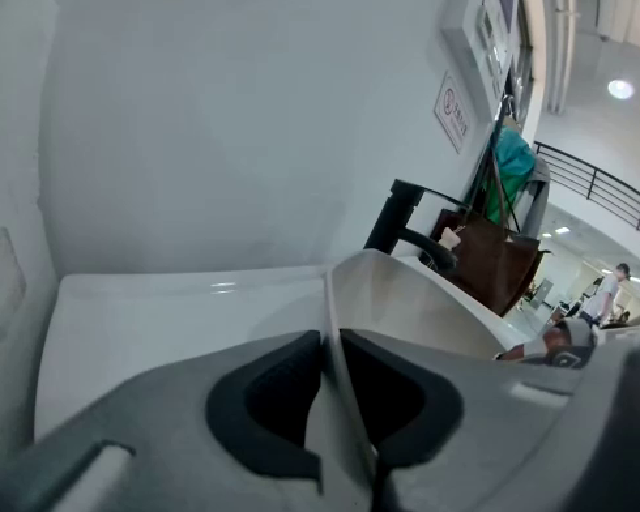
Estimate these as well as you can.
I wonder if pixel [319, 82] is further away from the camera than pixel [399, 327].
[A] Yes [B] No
[B] No

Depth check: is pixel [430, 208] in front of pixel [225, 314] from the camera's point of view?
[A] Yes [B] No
[B] No

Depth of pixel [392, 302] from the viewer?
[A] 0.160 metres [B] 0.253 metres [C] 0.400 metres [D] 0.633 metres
[B] 0.253 metres

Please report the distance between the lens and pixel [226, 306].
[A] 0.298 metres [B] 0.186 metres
[B] 0.186 metres

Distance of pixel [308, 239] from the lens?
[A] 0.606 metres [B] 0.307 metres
[B] 0.307 metres

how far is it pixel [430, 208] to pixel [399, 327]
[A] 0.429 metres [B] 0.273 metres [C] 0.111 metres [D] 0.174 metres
[A] 0.429 metres

